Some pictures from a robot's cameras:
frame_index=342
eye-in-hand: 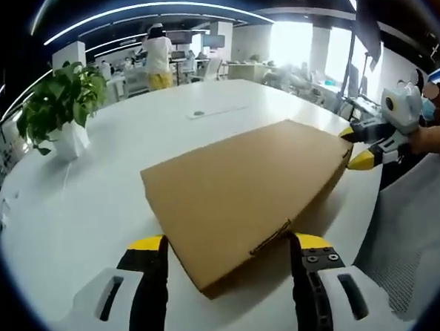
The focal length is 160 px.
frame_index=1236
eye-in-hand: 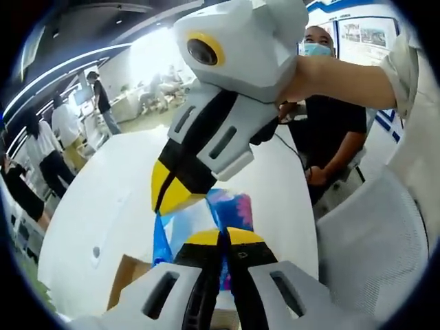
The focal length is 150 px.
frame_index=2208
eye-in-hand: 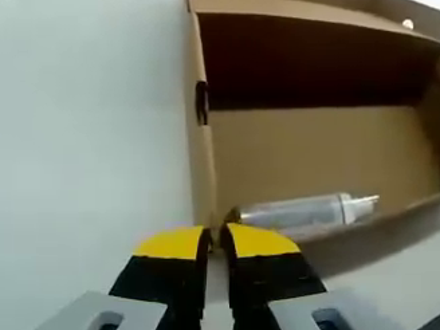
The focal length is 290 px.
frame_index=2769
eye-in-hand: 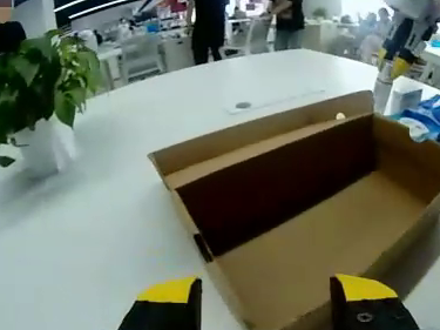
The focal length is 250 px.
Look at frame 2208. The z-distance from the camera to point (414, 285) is 0.21 meters.
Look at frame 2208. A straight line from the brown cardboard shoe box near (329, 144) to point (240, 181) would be 0.09 meters long.
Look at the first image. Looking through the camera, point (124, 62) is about 4.07 meters away.
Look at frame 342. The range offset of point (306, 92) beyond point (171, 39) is 0.85 meters.
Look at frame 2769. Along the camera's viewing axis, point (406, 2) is 0.24 meters out.
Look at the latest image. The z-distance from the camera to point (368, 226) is 0.25 meters.
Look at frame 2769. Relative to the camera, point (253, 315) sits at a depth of 0.19 meters.
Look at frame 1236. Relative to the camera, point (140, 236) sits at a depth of 0.31 meters.
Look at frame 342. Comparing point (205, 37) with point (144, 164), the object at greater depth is point (205, 37).
